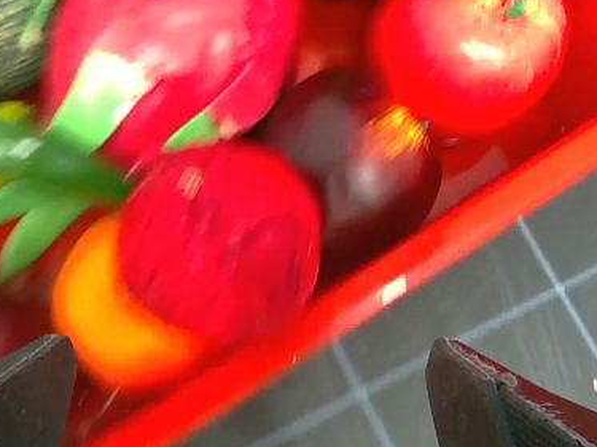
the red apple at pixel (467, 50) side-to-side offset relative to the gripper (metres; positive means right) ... 0.078
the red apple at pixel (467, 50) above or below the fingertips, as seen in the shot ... above
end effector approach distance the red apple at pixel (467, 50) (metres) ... 0.127
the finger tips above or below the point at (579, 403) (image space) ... above
